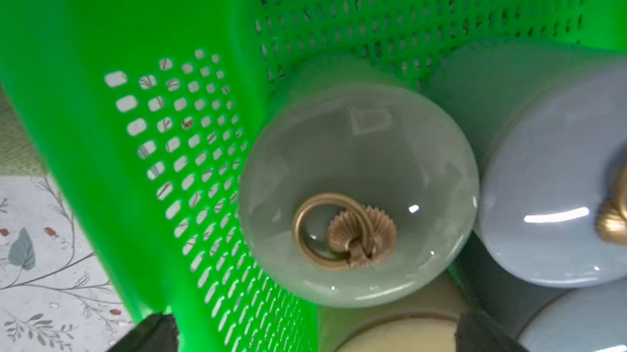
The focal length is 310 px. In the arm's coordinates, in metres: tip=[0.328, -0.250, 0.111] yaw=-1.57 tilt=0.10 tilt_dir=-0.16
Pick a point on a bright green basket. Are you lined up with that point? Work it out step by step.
Bright green basket: at (93, 5)
Going straight down, the gripper lands at: (327, 295)
Gap right in the picture ≈ -0.067 m
Gap up in the picture ≈ 0.085 m
Picture right, in the arm's axes = (cos(yaw), sin(yaw)) = (cos(-1.57), sin(-1.57)) = (0.001, -1.000)
Picture up, in the arm's axes = (-sin(yaw), cos(yaw)) = (1.000, 0.001)
Move = gap right × picture right + gap up × picture up = -0.067 × (0.001, -1.000) + 0.085 × (1.000, 0.001) = (0.085, 0.067) m
Goal = tip + move = (0.328, -0.250) + (0.085, 0.067) = (0.413, -0.183) m
Distance to move = √(0.085² + 0.067²) = 0.108 m
Lined up (within 0.02 m)? 0.108 ≥ 0.02, so no
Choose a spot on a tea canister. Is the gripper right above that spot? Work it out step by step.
Tea canister: at (602, 135)
Going straight down, the gripper lands at: (327, 295)
Gap right in the picture ≈ 0.082 m
Gap up in the picture ≈ 0.052 m
Picture right, in the arm's axes = (cos(yaw), sin(yaw)) = (cos(-1.57), sin(-1.57)) = (0.001, -1.000)
Picture up, in the arm's axes = (-sin(yaw), cos(yaw)) = (1.000, 0.001)
Move = gap right × picture right + gap up × picture up = 0.082 × (0.001, -1.000) + 0.052 × (1.000, 0.001) = (0.052, -0.082) m
Goal = tip + move = (0.328, -0.250) + (0.052, -0.082) = (0.380, -0.332) m
Distance to move = √(0.052² + (-0.082)²) = 0.097 m
Lined up (within 0.02 m)? 0.097 ≥ 0.02, so no
